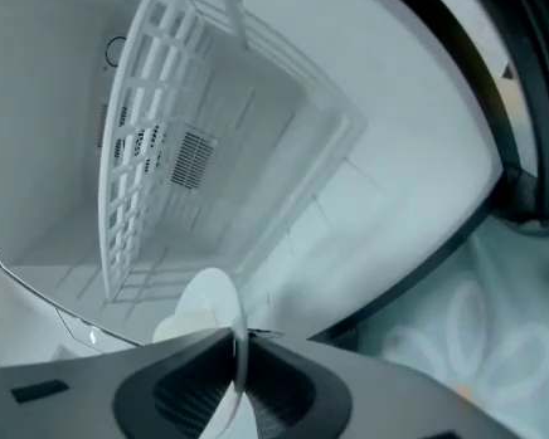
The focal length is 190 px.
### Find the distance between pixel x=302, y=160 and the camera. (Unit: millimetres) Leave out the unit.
284

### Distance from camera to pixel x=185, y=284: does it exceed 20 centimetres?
Yes.

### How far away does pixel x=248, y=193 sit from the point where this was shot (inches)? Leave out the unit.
12.1

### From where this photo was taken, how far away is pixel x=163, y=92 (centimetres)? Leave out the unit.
12.6

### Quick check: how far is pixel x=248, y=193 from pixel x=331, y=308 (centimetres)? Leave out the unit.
21.2

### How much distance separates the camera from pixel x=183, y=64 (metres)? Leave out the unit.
0.135

